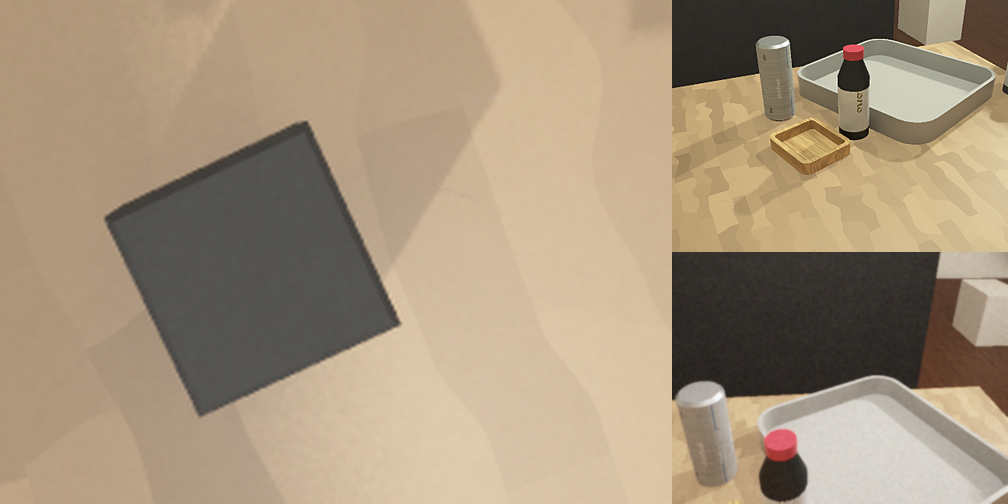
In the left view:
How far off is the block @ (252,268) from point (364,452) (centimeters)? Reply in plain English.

Point (364,452) and the block @ (252,268) are 5.5 centimeters apart.

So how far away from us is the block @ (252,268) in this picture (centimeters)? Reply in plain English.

The block @ (252,268) has a depth from the camera of 16.9 centimeters.

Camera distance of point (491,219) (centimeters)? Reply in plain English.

Point (491,219) is at a depth of 20.6 centimeters.

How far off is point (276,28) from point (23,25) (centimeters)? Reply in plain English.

The segment joining point (23,25) and point (276,28) has a length of 4.4 centimeters.

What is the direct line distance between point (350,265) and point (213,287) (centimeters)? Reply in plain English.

The distance separating point (350,265) and point (213,287) is roughly 2.1 centimeters.

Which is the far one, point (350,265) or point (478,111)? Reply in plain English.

As for point (350,265) and point (478,111), the farther away is point (478,111).

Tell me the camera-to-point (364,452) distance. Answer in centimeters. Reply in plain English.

Seen from the camera, point (364,452) lies at a depth of 20.9 centimeters.

